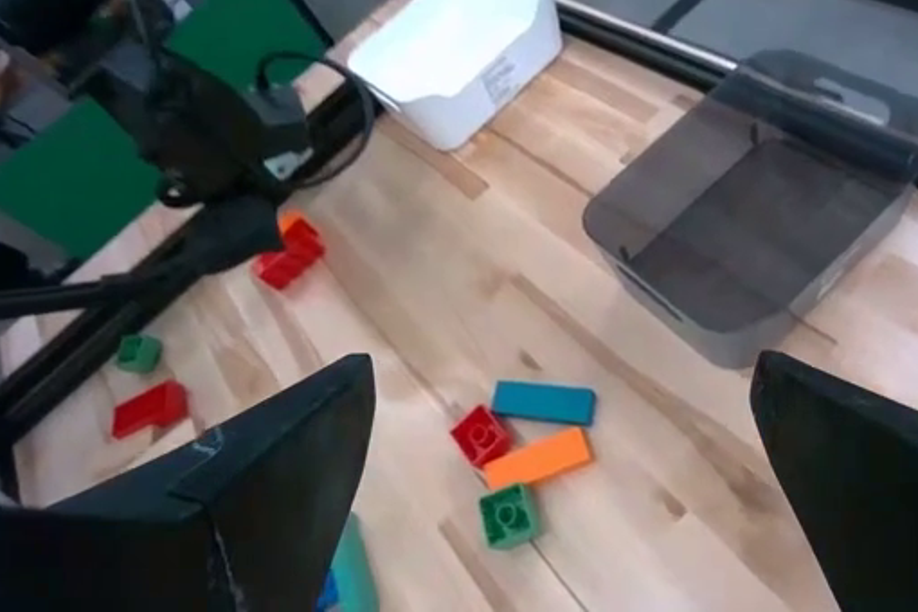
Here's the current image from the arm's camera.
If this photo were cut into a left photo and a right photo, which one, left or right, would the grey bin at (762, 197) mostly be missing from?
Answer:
Left
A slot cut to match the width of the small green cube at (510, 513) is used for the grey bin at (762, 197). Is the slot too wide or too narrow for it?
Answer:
Too narrow
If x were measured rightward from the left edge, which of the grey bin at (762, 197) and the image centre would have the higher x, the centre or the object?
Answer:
The object
